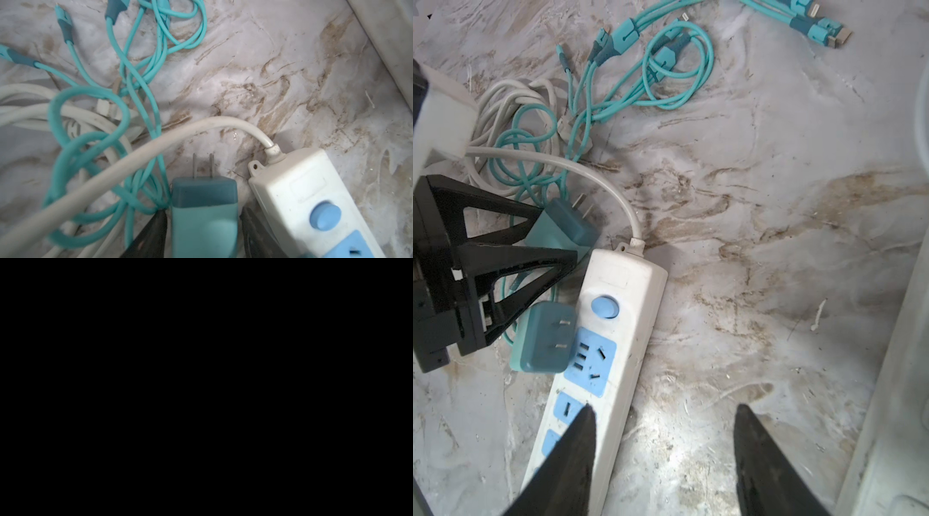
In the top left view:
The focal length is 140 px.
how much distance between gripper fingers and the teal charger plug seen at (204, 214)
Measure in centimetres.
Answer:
1.7 centimetres
